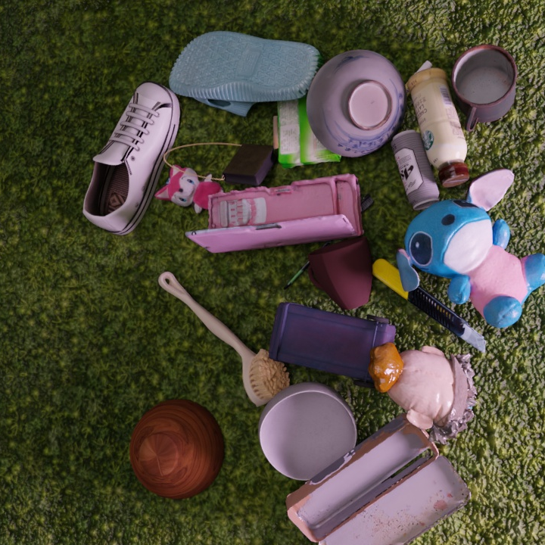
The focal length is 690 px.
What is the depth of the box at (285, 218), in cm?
97.2
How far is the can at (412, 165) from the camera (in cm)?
97.8
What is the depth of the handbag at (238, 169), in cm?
105.1
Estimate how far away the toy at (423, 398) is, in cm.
90.5
